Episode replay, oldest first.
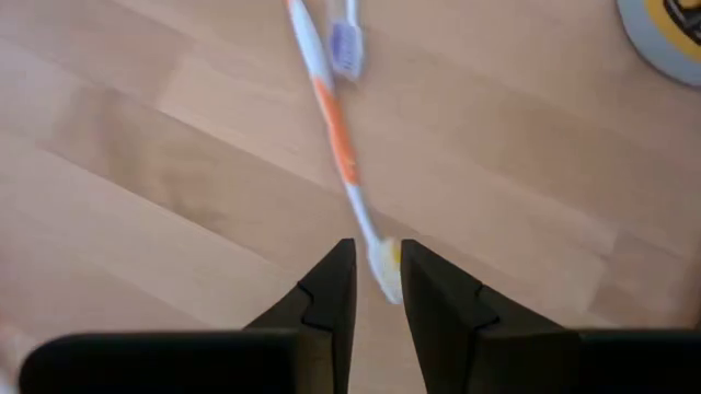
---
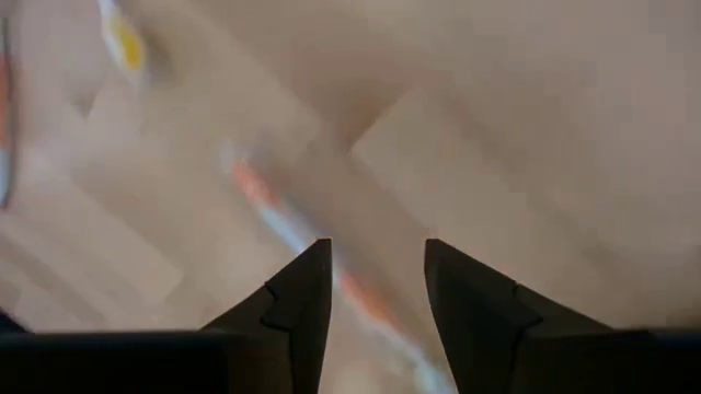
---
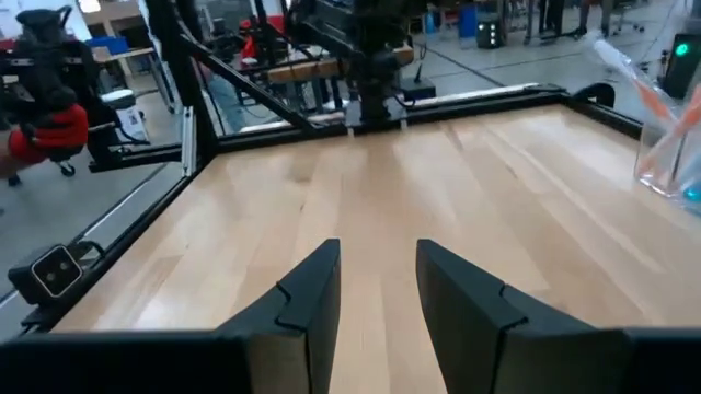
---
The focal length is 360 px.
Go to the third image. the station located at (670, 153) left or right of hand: right
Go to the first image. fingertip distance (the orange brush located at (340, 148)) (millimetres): 97
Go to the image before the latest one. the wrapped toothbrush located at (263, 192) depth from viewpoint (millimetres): 185
